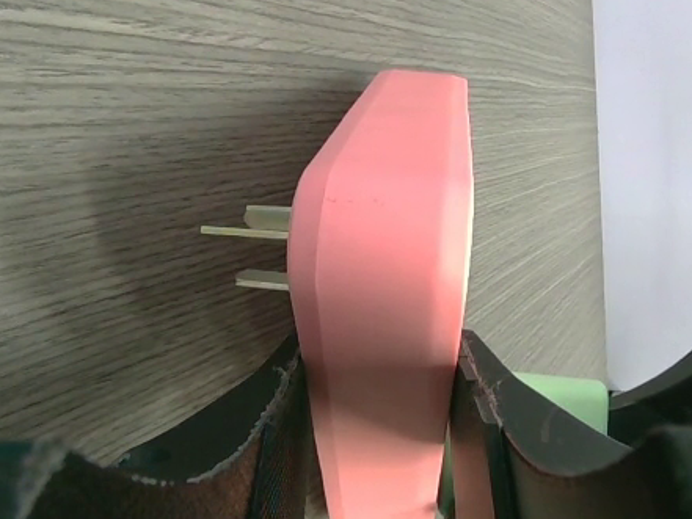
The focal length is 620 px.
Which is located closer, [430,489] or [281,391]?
[281,391]

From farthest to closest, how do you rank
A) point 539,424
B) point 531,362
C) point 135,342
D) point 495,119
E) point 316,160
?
point 531,362 > point 495,119 > point 135,342 > point 316,160 > point 539,424

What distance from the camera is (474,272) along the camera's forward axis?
29.6cm

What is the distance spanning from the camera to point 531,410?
0.093m

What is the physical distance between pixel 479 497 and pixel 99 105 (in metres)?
0.107

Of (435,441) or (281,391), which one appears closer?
(281,391)

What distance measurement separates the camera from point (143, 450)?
8.1 centimetres

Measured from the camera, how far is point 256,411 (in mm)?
97

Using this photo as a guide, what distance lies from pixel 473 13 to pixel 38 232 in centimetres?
24.0

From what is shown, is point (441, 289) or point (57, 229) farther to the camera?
point (57, 229)

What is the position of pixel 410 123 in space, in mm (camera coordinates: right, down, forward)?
(14, -30, 134)

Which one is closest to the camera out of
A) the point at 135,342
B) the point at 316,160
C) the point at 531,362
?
the point at 316,160

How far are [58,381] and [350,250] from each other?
0.067m

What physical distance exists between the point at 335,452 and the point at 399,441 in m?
0.016

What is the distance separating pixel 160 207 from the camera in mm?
145

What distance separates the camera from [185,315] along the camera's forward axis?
0.151 m

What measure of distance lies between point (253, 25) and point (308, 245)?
9.3 cm

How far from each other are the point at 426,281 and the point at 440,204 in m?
0.013

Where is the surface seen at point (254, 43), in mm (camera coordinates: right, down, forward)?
(-25, -59, 171)

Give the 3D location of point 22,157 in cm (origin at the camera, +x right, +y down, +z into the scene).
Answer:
(-6.0, -1.9, 12.0)

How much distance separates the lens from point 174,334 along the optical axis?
148 millimetres

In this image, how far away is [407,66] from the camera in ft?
0.789

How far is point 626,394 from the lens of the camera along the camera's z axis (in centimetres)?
19.8
